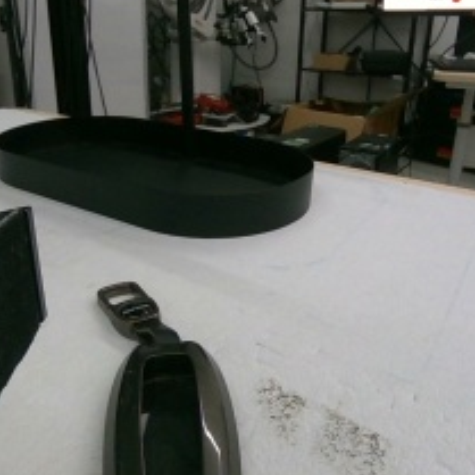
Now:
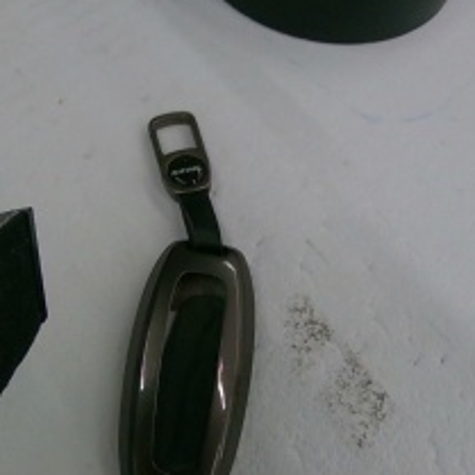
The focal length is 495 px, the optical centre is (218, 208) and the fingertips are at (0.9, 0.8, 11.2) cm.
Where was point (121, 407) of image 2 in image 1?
out of view
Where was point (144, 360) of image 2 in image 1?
[123, 419]
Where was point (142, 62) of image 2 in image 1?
[84, 266]
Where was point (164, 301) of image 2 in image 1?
[135, 381]
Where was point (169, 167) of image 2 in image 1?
[120, 310]
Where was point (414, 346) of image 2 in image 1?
[385, 394]
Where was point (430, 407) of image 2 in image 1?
[424, 435]
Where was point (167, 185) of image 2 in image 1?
[120, 325]
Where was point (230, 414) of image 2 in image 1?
[225, 457]
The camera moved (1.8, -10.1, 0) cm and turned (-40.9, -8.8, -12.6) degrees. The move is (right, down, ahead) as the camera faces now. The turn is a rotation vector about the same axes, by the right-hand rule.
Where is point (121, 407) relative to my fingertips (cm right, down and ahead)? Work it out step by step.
In image 1: out of view, so can't triangulate
Depth ≈ 15.8 cm
Right of the camera = (x - centre x) · depth / focal length = (121 - 218) · 15.8 / 495 = -3.1 cm
Down from the camera = (y - centre y) · depth / focal length = (407 - 208) · 15.8 / 495 = 6.4 cm
From the fingertips = (right, down, depth) - fingertips = (-3.1, 6.4, 15.8) - (0.9, 0.8, 11.2) = (-4.0, 5.6, 4.6) cm
Would the fingertips close on that exact spot? no
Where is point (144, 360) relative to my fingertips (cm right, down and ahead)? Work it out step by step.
In image 1: (123, 419)
Lens distortion: small
With the camera's turn undone = (123, 419) rotated by (40.9, 8.8, 12.6) degrees = (202, 34)
Shift in y = 34 - 360 = -326 px
Pixels from centre = 34 - 208 = -174 px
Depth = (focal length · move down - pixels from centre · move ahead) / shift = (495 · (-10.1) - (-174) · 0) / (-326) = (-4999.5 - 0) / (-326) = -4999.5 / (-326) = 15.3 cm
Right of the camera = (x - centre x) · depth / focal length = (144 - 218) · 15.3 / 495 = -2.3 cm
Down from the camera = (y - centre y) · depth / focal length = (360 - 208) · 15.3 / 495 = 4.7 cm
From the fingertips = (right, down, depth) - fingertips = (-2.3, 4.7, 15.3) - (0.9, 0.8, 11.2) = (-3.2, 3.9, 4.1) cm
Would the fingertips close on that exact spot? no
